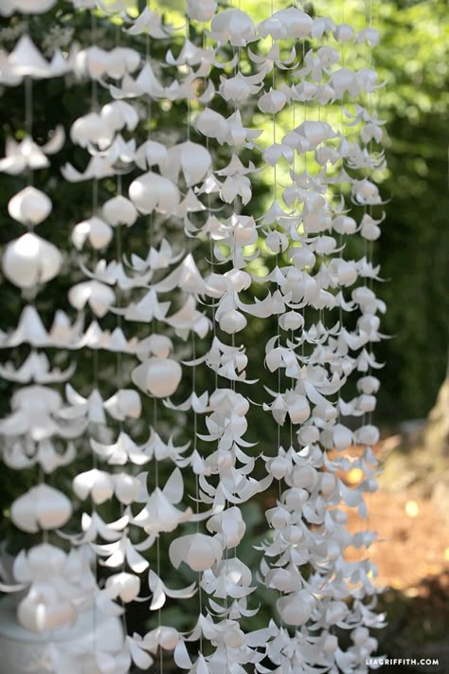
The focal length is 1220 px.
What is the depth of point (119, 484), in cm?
123.2
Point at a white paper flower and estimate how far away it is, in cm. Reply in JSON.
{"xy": [41, 509], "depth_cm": 111.9}
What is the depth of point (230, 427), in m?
1.377
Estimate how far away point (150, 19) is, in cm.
125.4
